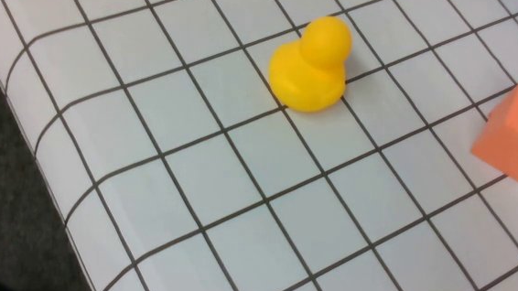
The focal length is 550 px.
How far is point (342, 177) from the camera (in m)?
0.389
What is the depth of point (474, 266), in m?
0.379
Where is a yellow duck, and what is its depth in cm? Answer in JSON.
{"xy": [311, 66], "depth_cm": 38.1}
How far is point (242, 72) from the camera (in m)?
0.410
